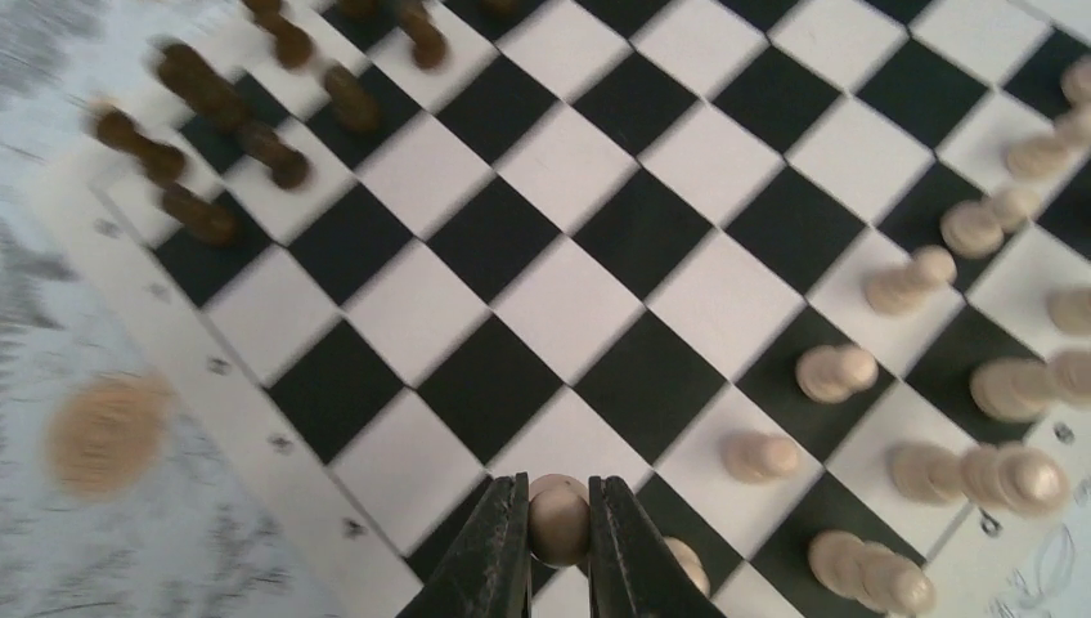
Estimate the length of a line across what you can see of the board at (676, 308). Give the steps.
True size ≈ 31.9 cm
Edges: (112, 308), (1044, 308)
Size in pixels = 1044 − 112 = 932 px
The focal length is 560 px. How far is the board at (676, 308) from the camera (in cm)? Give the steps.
Distance = focal length × true size ÷ size in pixels = 560 × 31.9 ÷ 932 = 19.2 cm
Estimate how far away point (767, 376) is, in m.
0.178
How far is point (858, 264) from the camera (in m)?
0.186
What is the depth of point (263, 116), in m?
0.218
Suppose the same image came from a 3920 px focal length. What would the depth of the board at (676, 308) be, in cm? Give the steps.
Distance = focal length × true size ÷ size in pixels = 3920 × 31.9 ÷ 932 = 134.2 cm
